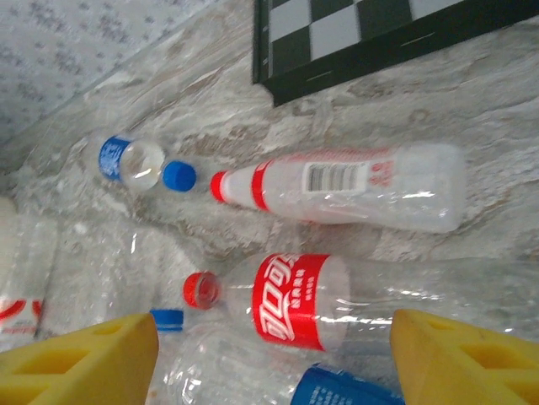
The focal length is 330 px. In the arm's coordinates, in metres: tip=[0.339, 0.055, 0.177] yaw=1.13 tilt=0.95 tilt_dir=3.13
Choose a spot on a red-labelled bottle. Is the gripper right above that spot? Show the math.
Red-labelled bottle: pixel (303, 299)
Spot straight below the gripper: (376, 332)
Offset right in the image ≈ -0.035 m
Offset up in the image ≈ 0.019 m
Image right, in the arm's axes = (cos(yaw), sin(yaw)) = (cos(1.13), sin(1.13)) = (0.427, 0.904)
Image up, in the arm's axes = (-sin(yaw), cos(yaw)) = (-0.904, 0.427)
Move = offset right × image right + offset up × image up = -0.035 × (0.427, 0.904) + 0.019 × (-0.904, 0.427) = (-0.032, -0.024) m
New position = tip + move = (0.339, 0.055) + (-0.032, -0.024) = (0.307, 0.031) m
Distance to move = √((-0.032)² + (-0.024)²) = 0.040 m
Lined up (within 0.02 m)? 0.040 ≥ 0.02, so no
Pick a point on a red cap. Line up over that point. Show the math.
Red cap: pixel (216, 186)
Spot straight below the gripper: (376, 332)
Offset right in the image ≈ -0.129 m
Offset up in the image ≈ 0.126 m
Image right, in the arm's axes = (cos(yaw), sin(yaw)) = (cos(1.13), sin(1.13)) = (0.427, 0.904)
Image up, in the arm's axes = (-sin(yaw), cos(yaw)) = (-0.904, 0.427)
Move = offset right × image right + offset up × image up = -0.129 × (0.427, 0.904) + 0.126 × (-0.904, 0.427) = (-0.169, -0.063) m
New position = tip + move = (0.339, 0.055) + (-0.169, -0.063) = (0.170, -0.008) m
Distance to move = √((-0.169)² + (-0.063)²) = 0.180 m
Already lined up (within 0.02 m)? 0.180 ≥ 0.02, so no
